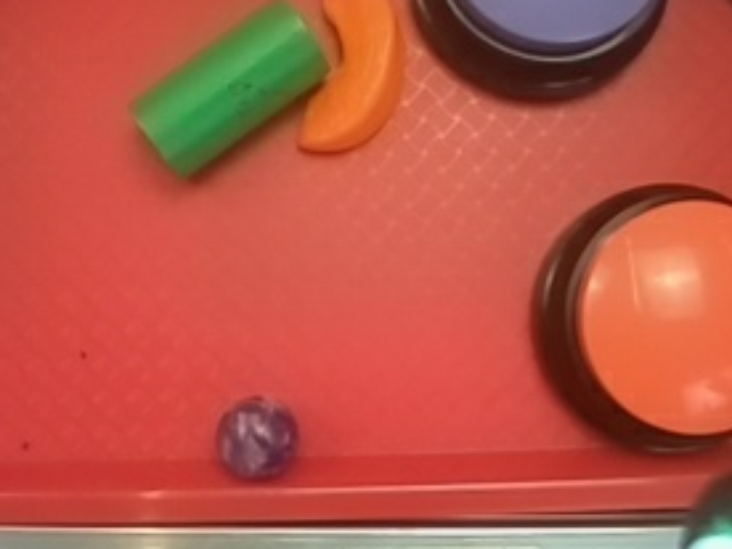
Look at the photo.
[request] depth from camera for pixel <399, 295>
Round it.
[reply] 31 cm, roughly.
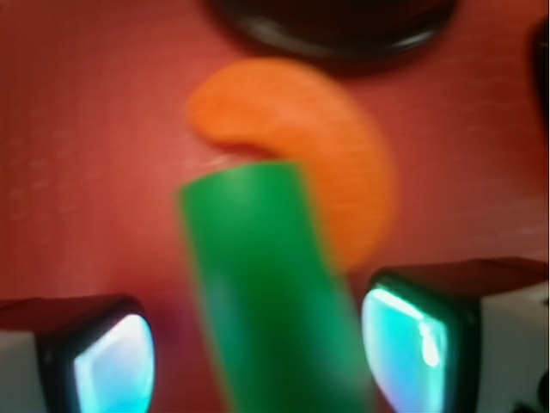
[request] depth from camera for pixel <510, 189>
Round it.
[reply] 9 cm, roughly.
